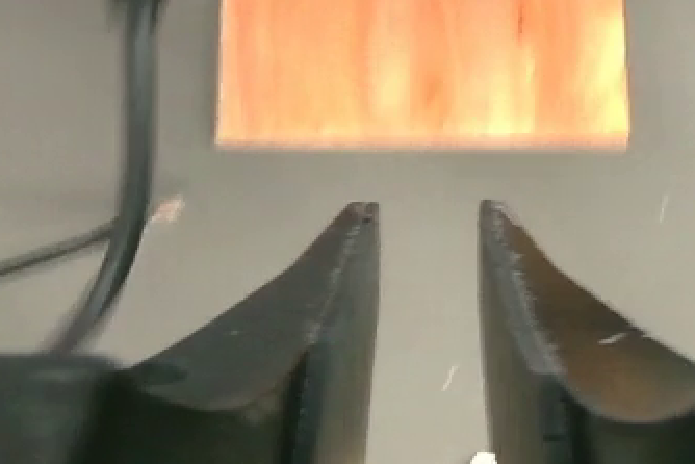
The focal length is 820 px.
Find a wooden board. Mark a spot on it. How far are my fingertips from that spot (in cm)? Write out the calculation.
Where the fingertips would meet: at (425, 222), depth ≈ 14.9 cm
Wooden board: at (431, 17), depth ≈ 44.9 cm
Forward = object depth − fingertip depth = 44.9 − 14.9 = 30.0 cm
Right of the fingertips ≈ 0.5 cm
Down from the fingertips ≈ -7.4 cm
Straight-line distance = √(forward² + right² + down²) = √(30.0² + 0.5² + (-7.4)²) = 30.9 cm
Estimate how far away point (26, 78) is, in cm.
43.2
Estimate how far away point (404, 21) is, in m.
0.45
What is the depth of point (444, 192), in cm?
44.3
